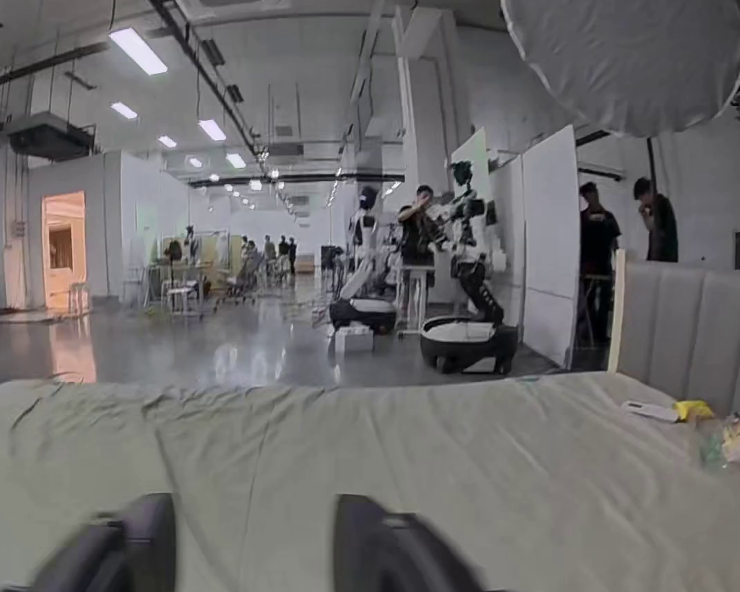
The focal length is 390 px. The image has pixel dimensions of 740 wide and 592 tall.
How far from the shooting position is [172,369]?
113.48 inches

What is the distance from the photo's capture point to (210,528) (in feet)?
1.326

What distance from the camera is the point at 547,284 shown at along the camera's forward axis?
10.276ft

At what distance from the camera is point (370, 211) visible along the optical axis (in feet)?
13.857

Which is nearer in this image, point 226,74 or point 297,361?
point 297,361

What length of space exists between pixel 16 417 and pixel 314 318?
173.97 inches

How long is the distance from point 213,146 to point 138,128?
1.642 meters

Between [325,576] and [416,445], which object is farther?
[416,445]

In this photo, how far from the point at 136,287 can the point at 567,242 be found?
21.514 feet

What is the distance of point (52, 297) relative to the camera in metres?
5.670

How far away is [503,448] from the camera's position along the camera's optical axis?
68.9 centimetres

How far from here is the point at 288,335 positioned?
4.167 metres

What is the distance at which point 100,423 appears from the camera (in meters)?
0.646

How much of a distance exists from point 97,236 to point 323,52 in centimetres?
538.6

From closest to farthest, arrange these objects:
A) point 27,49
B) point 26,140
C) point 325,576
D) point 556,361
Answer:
point 325,576, point 556,361, point 27,49, point 26,140

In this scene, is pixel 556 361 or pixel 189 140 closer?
pixel 556 361

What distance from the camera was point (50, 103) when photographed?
4.812 metres

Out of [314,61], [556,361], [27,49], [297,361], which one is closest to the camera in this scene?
[556,361]

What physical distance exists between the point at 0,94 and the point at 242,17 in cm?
462.3

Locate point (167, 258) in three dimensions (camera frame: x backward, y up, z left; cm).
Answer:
(-579.8, 66.2, 326.5)

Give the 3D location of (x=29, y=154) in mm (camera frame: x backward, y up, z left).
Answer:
(-4950, 2847, 5911)

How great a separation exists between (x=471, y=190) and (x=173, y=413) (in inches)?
105.16

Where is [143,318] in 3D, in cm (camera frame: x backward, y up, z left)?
(-492.6, -29.6, 319.0)
